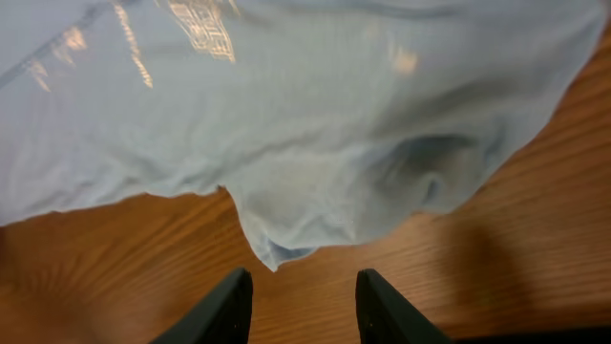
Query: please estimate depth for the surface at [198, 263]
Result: The depth is 0.328 m.
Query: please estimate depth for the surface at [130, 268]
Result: The depth is 0.367 m.
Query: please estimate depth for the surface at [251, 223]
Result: The depth is 0.279 m.
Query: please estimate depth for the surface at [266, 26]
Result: The depth is 0.215 m.
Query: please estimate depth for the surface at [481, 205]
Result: The depth is 0.219 m.
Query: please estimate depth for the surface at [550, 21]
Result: The depth is 0.170 m.
